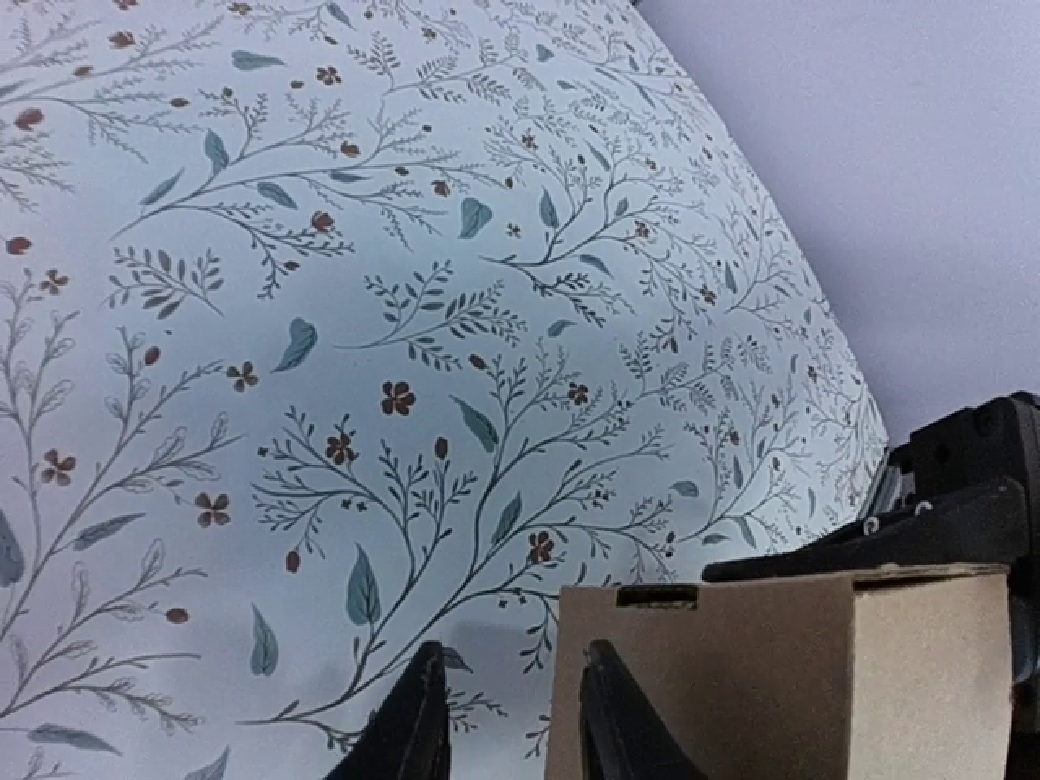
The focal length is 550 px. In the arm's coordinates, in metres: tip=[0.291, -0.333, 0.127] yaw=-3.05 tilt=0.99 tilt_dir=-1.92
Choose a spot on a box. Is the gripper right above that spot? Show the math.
Box: pixel (857, 675)
Going straight down, the gripper lands at: (334, 634)
Error right in the picture: about 0.015 m
Error up in the picture: about -0.002 m
Picture right, in the arm's axes = (cos(yaw), sin(yaw)) = (cos(-3.05), sin(-3.05)) = (-0.996, -0.091)
Picture up, in the arm's axes = (-sin(yaw), cos(yaw)) = (0.091, -0.996)
Move = error right * picture right + error up * picture up = 0.015 * (-0.996, -0.091) + (-0.002) * (0.091, -0.996) = (-0.015, 0.001) m
Goal = tip + move = (0.291, -0.333) + (-0.015, 0.001) = (0.276, -0.332) m
Distance to move = sqrt((-0.015)^2 + 0.001^2) = 0.015 m
Lined up (within 0.02 m)? 0.015 < 0.02, so yes
